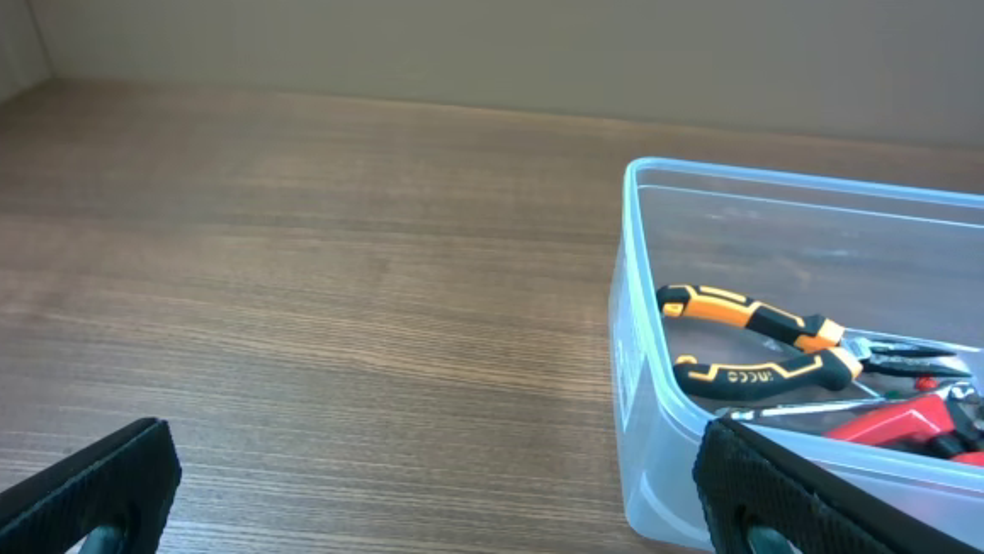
I'd like the distance from the camera to the yellow-handled pliers at 746,316.
Approximately 33.0 centimetres.

I'd like the distance from the camera to the red-handled pliers at 916,423.
Approximately 26.0 centimetres.

Work out how far left or right the red-handled pliers at 916,423 is from the claw.
Right 22.7 centimetres.

